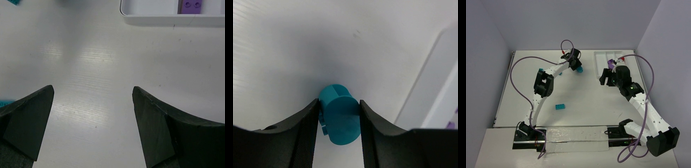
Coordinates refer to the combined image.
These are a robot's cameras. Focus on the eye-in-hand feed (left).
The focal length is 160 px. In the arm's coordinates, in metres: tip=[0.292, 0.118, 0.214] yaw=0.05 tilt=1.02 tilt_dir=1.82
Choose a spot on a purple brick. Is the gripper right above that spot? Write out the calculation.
Purple brick: at (191, 1)
Where the gripper would land: (125, 88)
Error right in the image: about 0.130 m
Error up in the image: about 0.162 m
Image right, in the arm's axes = (cos(yaw), sin(yaw)) = (cos(0.05), sin(0.05)) = (0.999, 0.050)
Image up, in the arm's axes = (-sin(yaw), cos(yaw)) = (-0.050, 0.999)
Move = error right * image right + error up * image up = 0.130 * (0.999, 0.050) + 0.162 * (-0.050, 0.999) = (0.122, 0.168) m
Goal = tip + move = (0.292, 0.118) + (0.122, 0.168) = (0.414, 0.286) m
Distance to move = sqrt(0.122^2 + 0.168^2) = 0.208 m
Lined up (within 0.02 m)? 0.208 >= 0.02, so no
